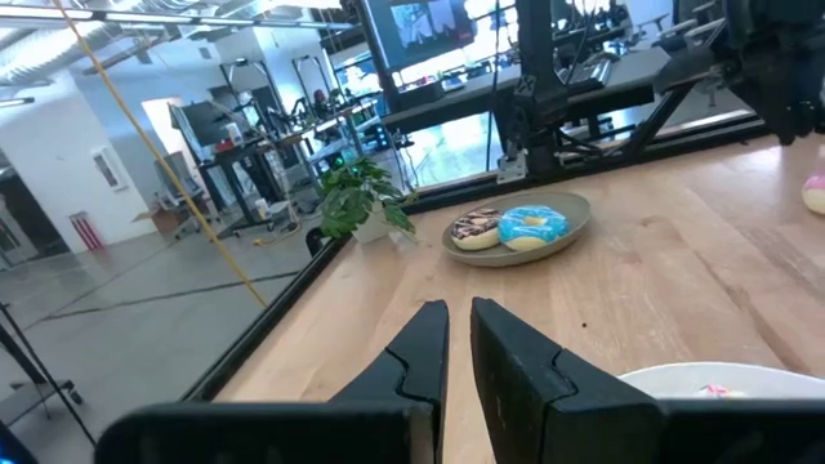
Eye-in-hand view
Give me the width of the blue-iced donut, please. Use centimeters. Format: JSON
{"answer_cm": 8.1}
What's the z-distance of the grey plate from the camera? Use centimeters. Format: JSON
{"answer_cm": 57.4}
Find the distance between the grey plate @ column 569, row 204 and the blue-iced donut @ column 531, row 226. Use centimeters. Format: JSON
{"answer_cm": 11.1}
